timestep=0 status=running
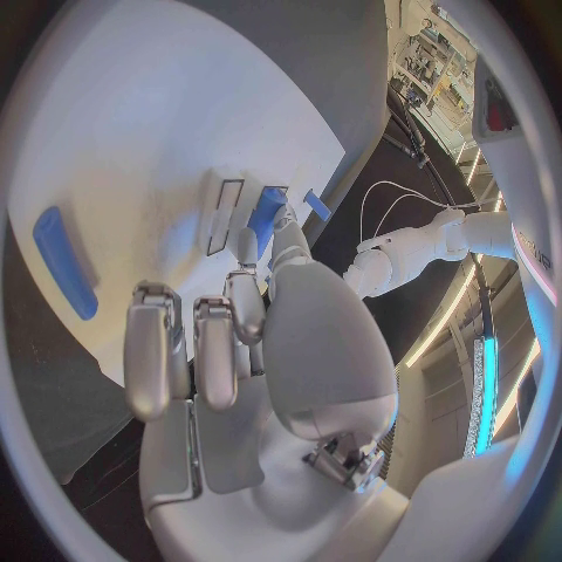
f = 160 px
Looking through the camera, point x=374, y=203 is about 57 cm away.
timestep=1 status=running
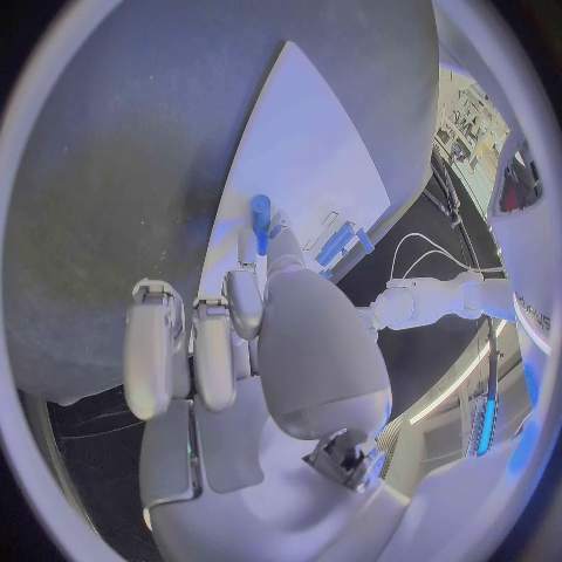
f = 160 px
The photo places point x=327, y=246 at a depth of 22 cm.
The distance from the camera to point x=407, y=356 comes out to 69 cm.
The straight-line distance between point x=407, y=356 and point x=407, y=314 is 62 cm.
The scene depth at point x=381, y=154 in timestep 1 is 15 cm.
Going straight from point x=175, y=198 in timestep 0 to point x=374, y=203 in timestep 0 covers 73 cm.
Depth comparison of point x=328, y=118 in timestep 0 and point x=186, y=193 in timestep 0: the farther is point x=328, y=118 in timestep 0.
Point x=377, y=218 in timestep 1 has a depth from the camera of 33 cm.
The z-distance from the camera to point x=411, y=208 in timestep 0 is 49 cm.
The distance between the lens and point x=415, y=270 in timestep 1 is 56 cm.
